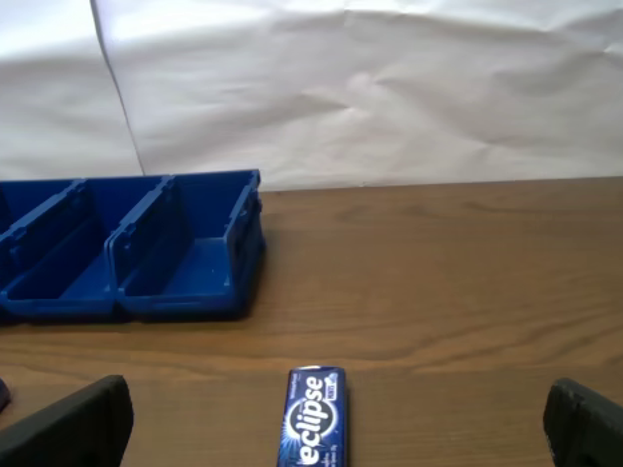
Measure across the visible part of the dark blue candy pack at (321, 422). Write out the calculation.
Actual size ≈ 3.7 cm
Edges: (283, 422), (345, 423)
Apparent size = √((345 − 283)² + (423 − 422)²) = 62 px
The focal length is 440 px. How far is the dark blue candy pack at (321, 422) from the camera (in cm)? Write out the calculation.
Depth = focal length × actual size ÷ apparent size = 440 × 3.7 ÷ 62 = 26.3 cm
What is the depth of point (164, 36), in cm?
50.5
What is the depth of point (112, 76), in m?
0.53
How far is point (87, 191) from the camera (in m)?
0.47
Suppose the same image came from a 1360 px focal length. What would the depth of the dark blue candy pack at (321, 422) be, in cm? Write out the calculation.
Depth = focal length × actual size ÷ apparent size = 1360 × 3.7 ÷ 62 = 81.2 cm
